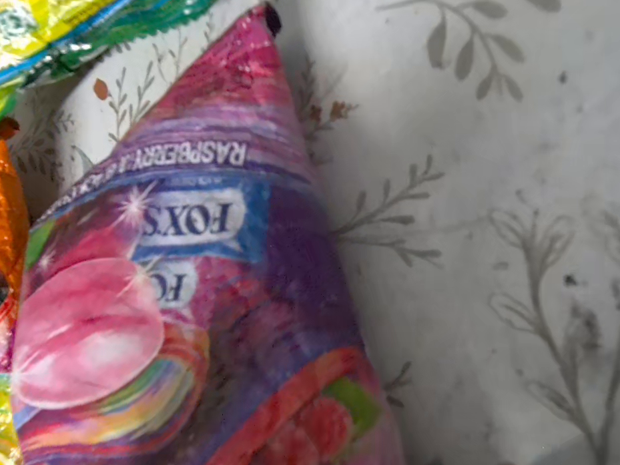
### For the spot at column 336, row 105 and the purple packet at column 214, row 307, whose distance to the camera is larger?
spot at column 336, row 105

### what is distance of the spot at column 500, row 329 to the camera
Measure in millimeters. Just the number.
94

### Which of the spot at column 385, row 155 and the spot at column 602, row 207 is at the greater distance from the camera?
spot at column 385, row 155

